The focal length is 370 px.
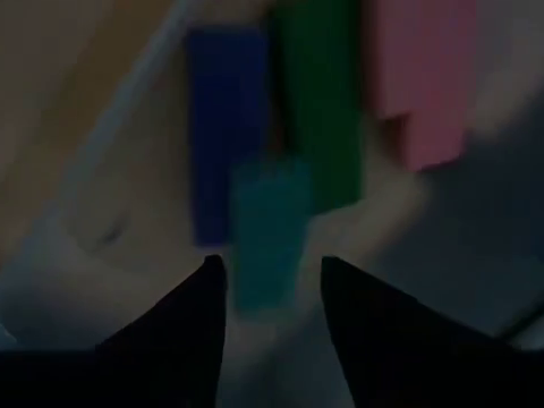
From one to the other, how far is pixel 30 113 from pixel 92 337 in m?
0.103

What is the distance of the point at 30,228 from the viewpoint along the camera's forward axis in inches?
5.29

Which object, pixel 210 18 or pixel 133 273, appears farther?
pixel 133 273

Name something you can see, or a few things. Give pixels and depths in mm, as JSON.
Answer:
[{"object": "teal block", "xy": [270, 232], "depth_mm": 129}, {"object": "long blue bar", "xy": [223, 136], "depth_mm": 123}, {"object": "green bar", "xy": [320, 102], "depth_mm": 123}, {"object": "pink bar", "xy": [422, 79], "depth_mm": 122}]

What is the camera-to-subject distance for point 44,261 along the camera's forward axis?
14.2 cm

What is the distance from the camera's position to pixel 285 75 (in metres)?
0.118

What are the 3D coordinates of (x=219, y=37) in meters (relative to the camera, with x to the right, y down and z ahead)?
(-0.016, -0.051, 0.111)

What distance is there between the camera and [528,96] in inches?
6.62

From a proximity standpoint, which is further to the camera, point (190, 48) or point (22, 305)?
point (22, 305)

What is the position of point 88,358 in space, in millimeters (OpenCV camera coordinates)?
(-17, 15, 33)

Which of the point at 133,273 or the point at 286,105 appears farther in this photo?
the point at 133,273

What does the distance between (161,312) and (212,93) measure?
7.6cm

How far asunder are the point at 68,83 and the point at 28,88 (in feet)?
0.042

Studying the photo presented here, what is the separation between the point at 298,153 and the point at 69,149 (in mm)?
81

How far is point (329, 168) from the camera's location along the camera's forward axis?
0.443ft

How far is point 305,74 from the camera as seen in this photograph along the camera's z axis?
0.118m

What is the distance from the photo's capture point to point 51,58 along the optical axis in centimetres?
11.1

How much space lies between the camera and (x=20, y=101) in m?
0.114
